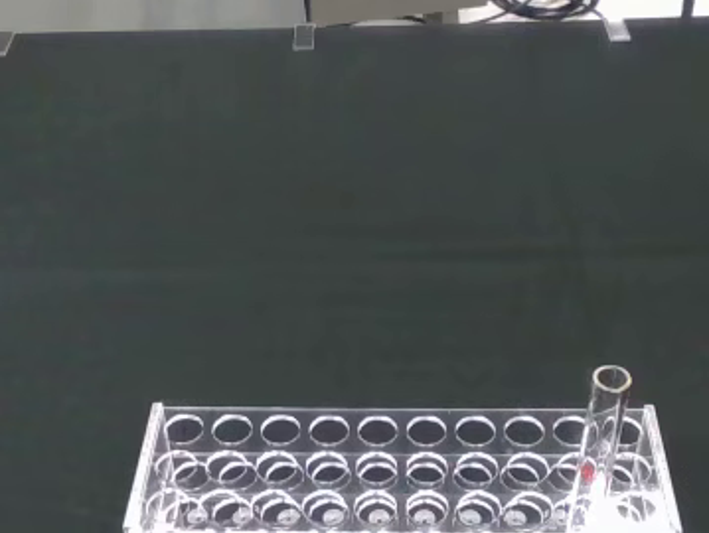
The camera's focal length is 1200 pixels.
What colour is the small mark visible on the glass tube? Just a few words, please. A red mark
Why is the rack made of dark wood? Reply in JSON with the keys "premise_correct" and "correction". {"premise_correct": false, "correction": "The rack is clear and see-through, not dark wood."}
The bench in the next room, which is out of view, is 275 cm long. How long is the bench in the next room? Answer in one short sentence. The bench in the next room is 275 cm long.
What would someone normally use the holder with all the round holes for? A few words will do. Holding test tubes upright
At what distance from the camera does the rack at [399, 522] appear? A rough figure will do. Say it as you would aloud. Five hundred sixty-five millimetres.
